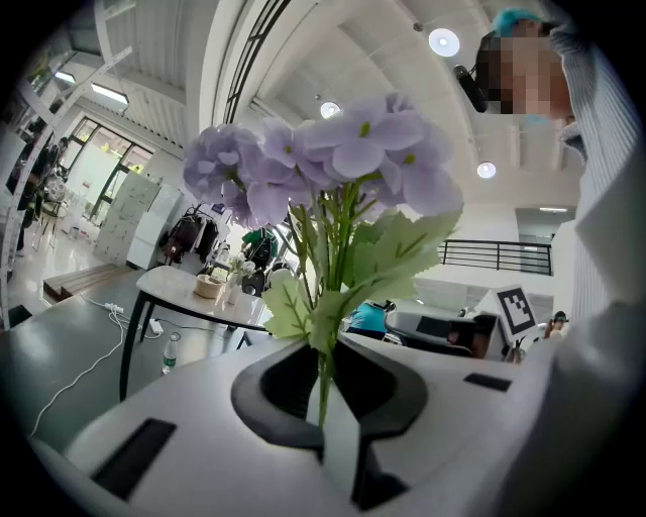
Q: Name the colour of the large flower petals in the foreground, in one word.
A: Purple
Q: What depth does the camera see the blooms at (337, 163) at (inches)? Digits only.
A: 2.7
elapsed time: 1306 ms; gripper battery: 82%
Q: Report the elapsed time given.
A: 1306 ms
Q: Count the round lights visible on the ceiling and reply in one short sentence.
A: There are three round ceiling lights.
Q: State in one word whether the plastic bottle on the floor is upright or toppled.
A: Upright
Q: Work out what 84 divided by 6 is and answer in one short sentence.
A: 84 divided by 6 is 14.
